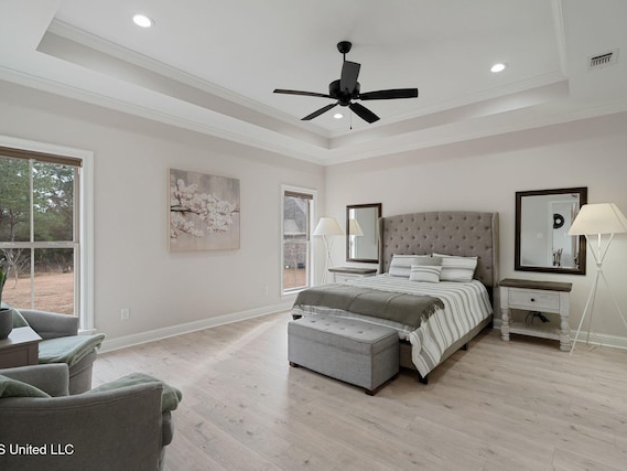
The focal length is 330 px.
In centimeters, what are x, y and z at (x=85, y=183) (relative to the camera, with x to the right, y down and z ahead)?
(-236, -54, 353)

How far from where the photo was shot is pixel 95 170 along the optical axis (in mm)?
3584

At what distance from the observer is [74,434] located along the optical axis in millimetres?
1090

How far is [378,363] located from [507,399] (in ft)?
3.33

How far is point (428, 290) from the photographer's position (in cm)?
351

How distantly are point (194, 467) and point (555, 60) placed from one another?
445cm

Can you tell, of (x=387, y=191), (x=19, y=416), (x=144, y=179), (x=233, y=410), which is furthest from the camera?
(x=387, y=191)

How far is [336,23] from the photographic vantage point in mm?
2685

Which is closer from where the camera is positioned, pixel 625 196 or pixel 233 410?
pixel 233 410

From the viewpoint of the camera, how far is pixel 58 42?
284 cm

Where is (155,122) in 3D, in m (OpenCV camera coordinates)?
(-1.88, -1.35, 4.03)

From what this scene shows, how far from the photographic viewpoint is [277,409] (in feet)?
7.95

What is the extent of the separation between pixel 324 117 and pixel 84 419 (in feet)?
14.4

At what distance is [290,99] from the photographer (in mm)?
4160

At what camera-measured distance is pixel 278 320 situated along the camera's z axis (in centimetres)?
488

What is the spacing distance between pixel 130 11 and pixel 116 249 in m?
2.34

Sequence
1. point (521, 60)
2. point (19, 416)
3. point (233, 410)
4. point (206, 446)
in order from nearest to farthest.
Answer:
point (19, 416) < point (206, 446) < point (233, 410) < point (521, 60)

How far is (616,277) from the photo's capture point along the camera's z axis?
11.5 feet

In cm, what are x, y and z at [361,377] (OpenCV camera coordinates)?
(40, 115, 264)

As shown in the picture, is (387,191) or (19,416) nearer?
(19,416)

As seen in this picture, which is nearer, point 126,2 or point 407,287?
point 126,2

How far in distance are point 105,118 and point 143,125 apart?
0.39 meters

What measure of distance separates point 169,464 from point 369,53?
11.6ft
